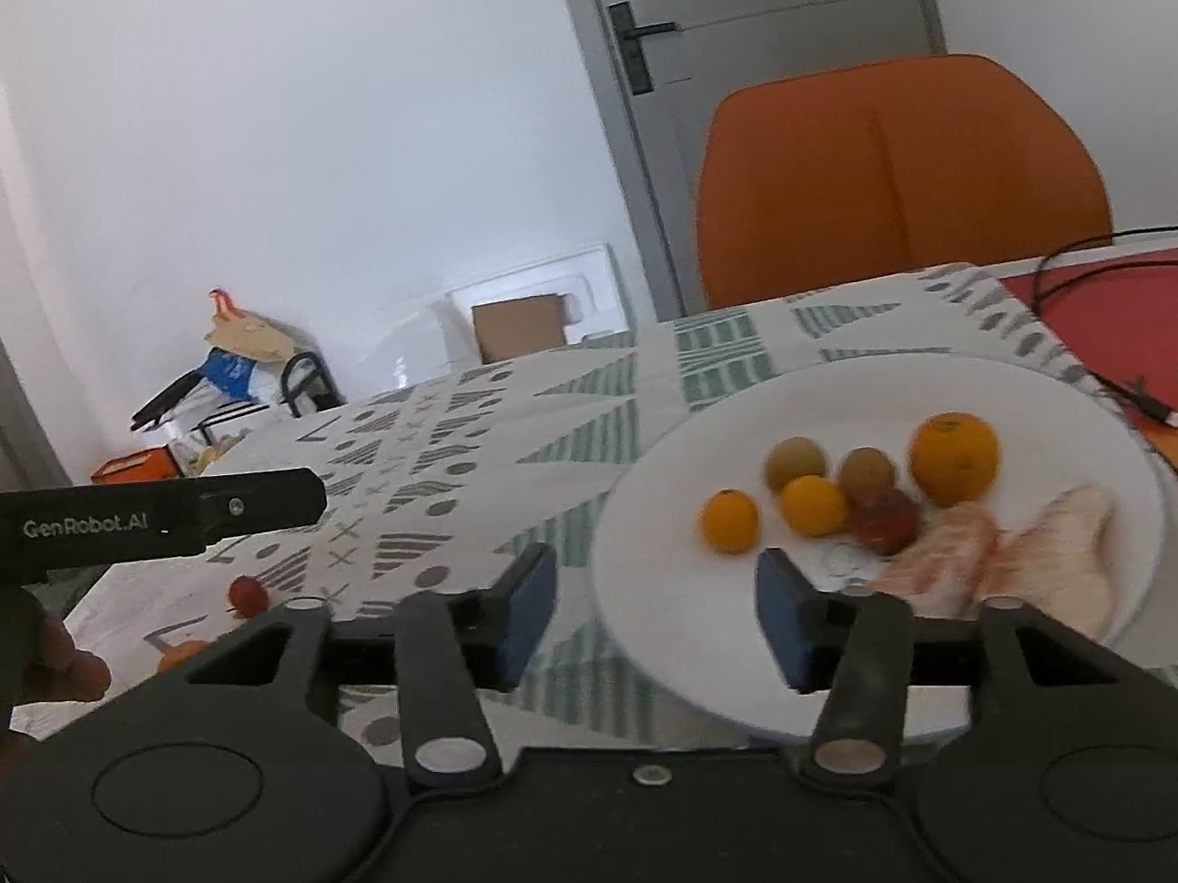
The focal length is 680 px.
How wide is the small orange fruit at 731,517, for grasping purposes? Reply in plain English.
Looks like 23 mm.
How far is the small orange fruit at 731,517 located from the white plate at 675,603? Reply in plain English.
I get 42 mm.
Which one is closer to the lens, the small orange fruit at 731,517 or the red fruit at 246,594, in this image? Reply in plain English.
The small orange fruit is closer to the camera.
